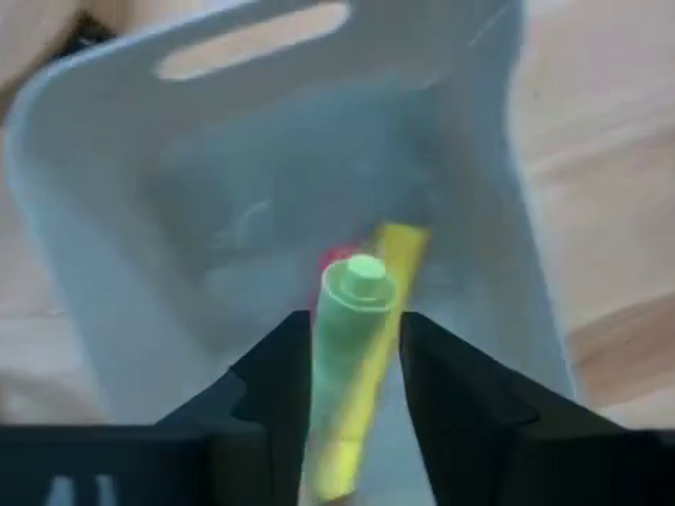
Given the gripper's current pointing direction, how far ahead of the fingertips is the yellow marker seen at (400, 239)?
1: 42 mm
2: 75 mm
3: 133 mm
2
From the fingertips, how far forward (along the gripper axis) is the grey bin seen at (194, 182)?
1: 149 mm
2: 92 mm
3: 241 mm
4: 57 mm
2
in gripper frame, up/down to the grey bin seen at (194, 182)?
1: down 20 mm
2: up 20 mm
2
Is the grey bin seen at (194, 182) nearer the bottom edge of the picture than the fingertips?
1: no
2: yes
1
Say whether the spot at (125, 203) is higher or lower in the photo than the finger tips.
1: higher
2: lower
1
